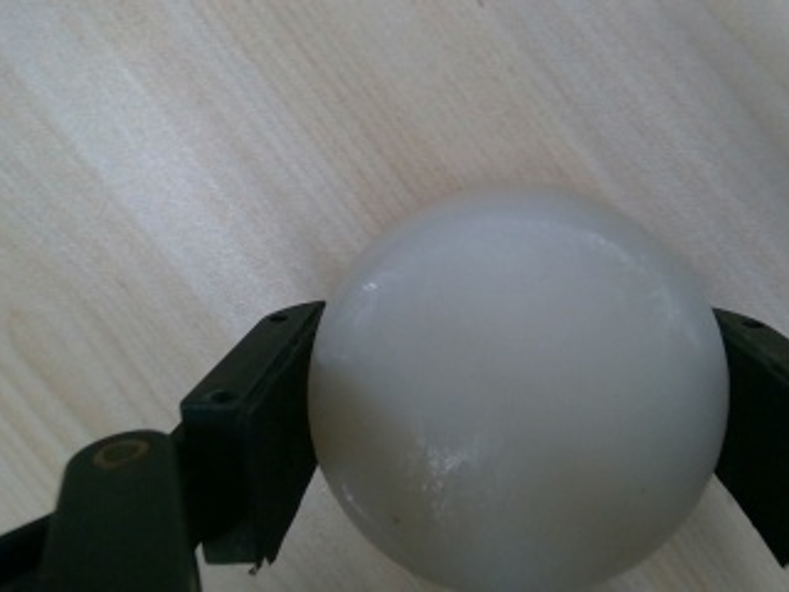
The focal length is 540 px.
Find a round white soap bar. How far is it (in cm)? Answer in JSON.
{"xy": [516, 390], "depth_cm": 7.4}
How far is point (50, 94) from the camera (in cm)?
10.7
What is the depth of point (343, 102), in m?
0.11
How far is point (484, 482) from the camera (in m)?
0.08
